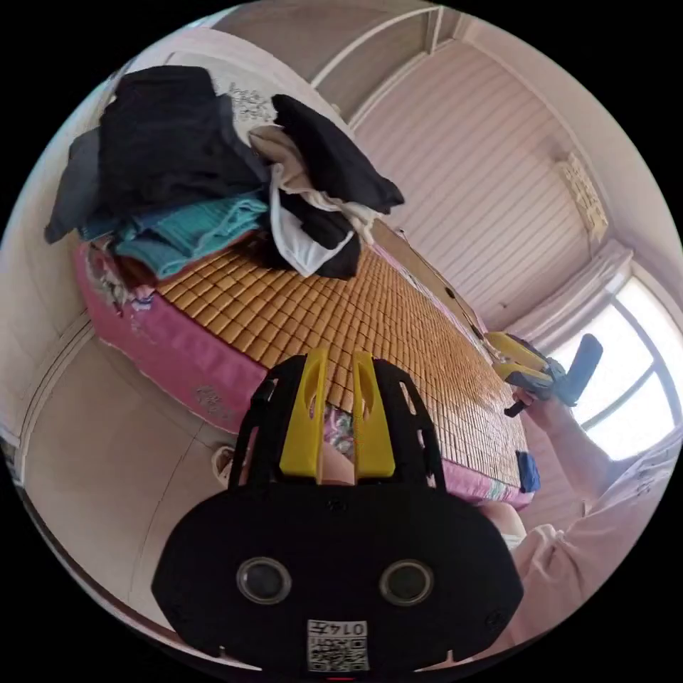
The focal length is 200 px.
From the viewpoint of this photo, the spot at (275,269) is 36 cm away.
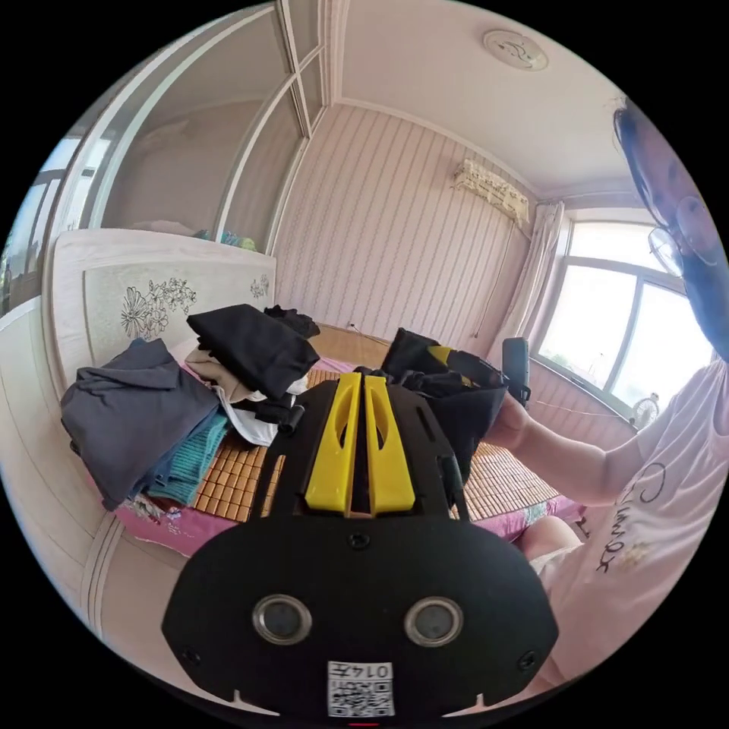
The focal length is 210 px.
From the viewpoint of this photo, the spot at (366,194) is 154 cm away.
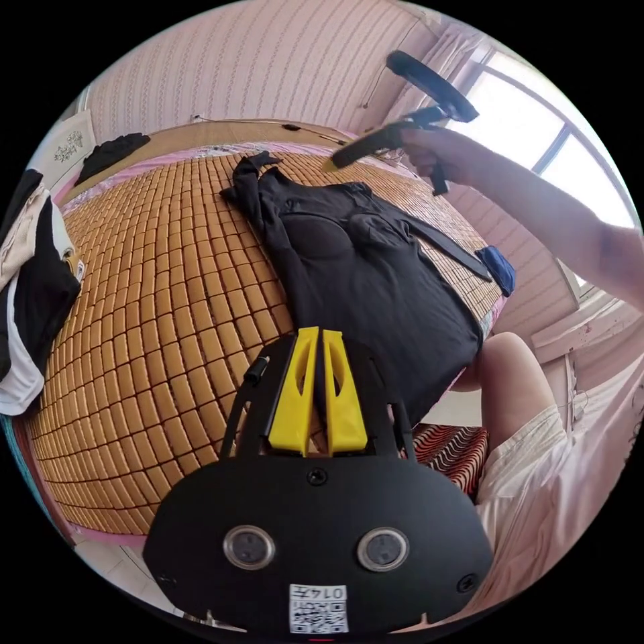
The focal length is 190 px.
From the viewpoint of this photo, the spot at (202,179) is 32 cm away.
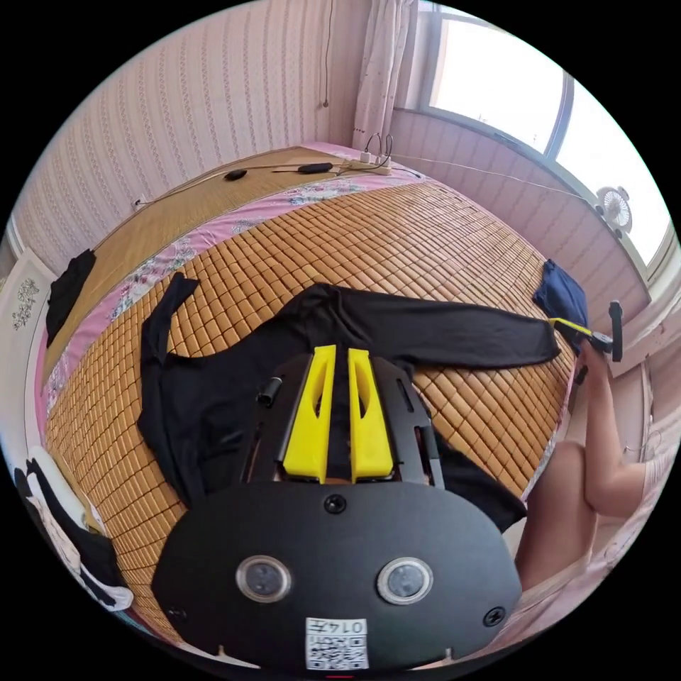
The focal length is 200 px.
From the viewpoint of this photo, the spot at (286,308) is 33 cm away.
